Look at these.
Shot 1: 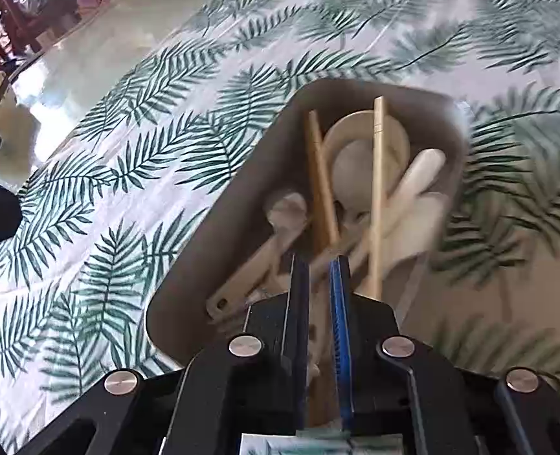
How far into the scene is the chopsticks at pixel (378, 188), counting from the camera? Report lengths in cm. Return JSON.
{"answer_cm": 23.2}
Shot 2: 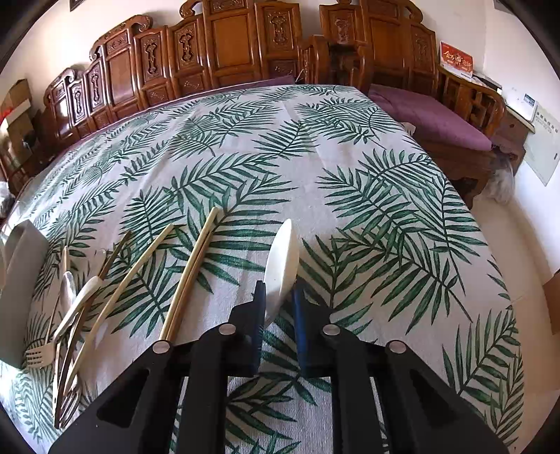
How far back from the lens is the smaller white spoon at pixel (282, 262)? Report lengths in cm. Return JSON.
{"answer_cm": 11.5}
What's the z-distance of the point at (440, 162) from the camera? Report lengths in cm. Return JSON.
{"answer_cm": 56.2}
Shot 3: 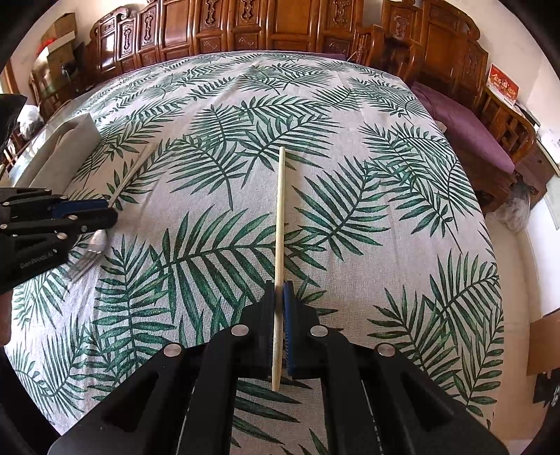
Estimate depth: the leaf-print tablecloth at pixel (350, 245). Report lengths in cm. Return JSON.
{"answer_cm": 14.6}
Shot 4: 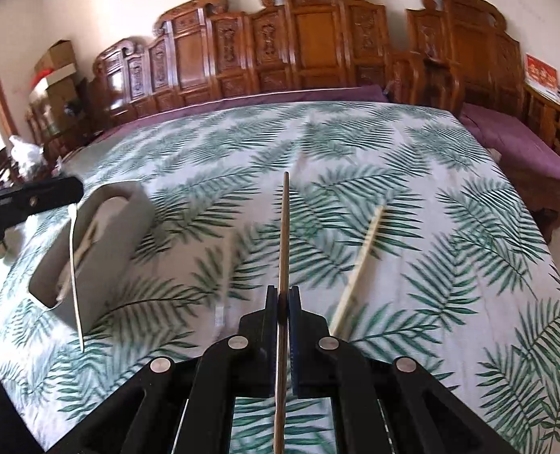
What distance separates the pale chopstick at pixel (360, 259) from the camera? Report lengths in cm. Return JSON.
{"answer_cm": 21.9}
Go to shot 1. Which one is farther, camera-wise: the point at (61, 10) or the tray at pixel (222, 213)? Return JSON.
{"answer": "point at (61, 10)"}
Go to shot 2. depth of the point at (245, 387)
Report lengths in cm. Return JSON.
{"answer_cm": 9.7}
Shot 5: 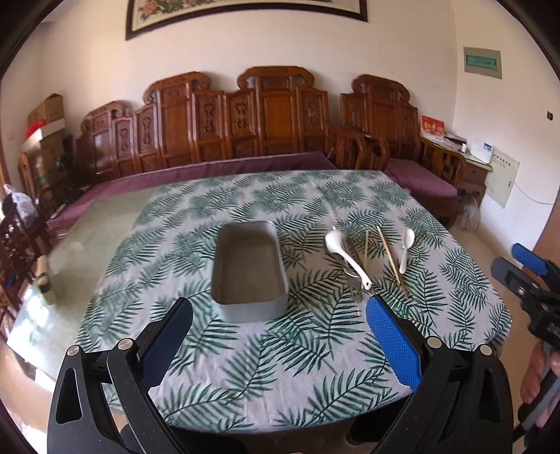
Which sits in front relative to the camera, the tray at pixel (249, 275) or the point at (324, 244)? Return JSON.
{"answer": "tray at pixel (249, 275)"}
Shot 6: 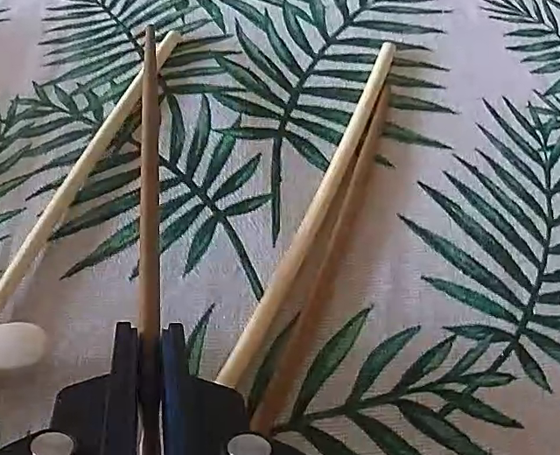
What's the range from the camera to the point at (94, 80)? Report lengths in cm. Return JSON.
{"answer_cm": 19.5}
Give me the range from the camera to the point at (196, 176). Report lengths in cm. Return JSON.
{"answer_cm": 17.2}
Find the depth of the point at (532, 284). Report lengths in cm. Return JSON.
{"answer_cm": 15.7}
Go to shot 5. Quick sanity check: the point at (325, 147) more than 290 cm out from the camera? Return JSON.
{"answer": false}
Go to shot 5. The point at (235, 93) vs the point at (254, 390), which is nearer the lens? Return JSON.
{"answer": "point at (254, 390)"}
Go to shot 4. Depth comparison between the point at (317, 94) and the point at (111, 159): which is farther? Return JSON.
{"answer": "point at (317, 94)"}
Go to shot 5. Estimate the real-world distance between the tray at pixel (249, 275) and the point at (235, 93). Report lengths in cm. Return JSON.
{"answer_cm": 132.1}
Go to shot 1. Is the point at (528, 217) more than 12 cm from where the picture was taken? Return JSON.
{"answer": true}
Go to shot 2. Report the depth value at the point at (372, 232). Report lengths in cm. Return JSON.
{"answer_cm": 15.4}
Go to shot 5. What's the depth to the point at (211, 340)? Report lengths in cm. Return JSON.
{"answer_cm": 29.9}
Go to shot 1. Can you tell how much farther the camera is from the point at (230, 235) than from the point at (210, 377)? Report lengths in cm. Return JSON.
{"answer_cm": 16.6}
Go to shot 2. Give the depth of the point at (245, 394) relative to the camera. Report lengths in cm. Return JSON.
{"answer_cm": 9.4}
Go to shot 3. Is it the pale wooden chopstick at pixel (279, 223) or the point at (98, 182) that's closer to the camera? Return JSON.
{"answer": "pale wooden chopstick at pixel (279, 223)"}
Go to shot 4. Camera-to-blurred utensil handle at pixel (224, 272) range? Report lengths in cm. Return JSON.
{"answer_cm": 23.2}
